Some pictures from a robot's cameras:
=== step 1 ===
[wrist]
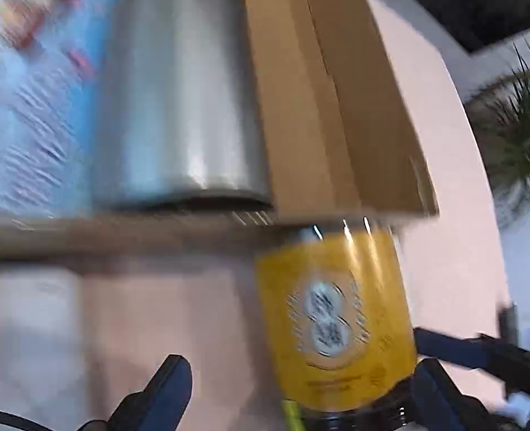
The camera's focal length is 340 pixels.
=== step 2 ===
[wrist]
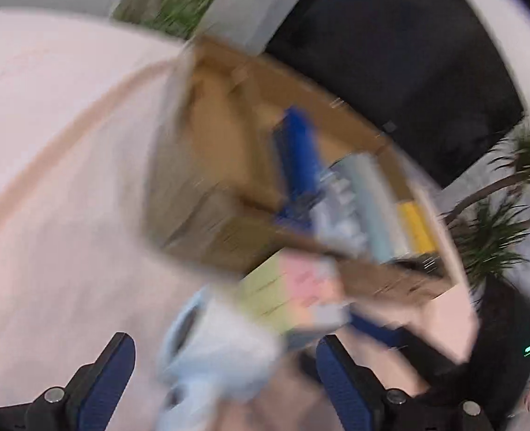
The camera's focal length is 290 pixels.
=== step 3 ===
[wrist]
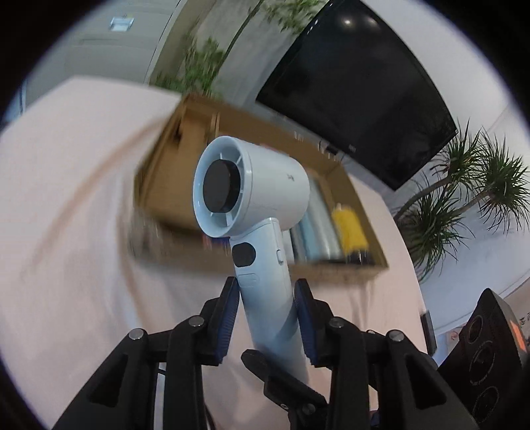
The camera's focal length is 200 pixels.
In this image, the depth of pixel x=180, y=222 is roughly 192 millimeters.
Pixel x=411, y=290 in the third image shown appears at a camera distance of 591 millimeters.
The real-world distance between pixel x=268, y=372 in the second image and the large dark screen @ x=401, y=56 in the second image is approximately 1025 millimeters.
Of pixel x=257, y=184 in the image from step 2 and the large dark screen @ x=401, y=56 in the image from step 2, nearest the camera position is pixel x=257, y=184 in the image from step 2.
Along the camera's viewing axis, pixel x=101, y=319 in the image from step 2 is 150 millimeters out.
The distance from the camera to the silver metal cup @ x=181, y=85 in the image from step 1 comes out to 125 millimeters.
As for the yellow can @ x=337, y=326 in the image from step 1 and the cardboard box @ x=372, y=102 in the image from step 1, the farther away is the cardboard box.
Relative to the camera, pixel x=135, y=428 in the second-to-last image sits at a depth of 122 millimeters.
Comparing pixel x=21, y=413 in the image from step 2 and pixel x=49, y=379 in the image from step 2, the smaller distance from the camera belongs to pixel x=21, y=413 in the image from step 2.
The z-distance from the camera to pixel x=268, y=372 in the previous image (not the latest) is 152 millimeters.
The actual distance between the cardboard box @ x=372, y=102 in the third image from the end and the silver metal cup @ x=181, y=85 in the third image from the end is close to 198 millimeters.
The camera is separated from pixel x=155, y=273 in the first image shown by 171 millimeters.
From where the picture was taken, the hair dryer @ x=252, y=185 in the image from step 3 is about 97 millimeters away.
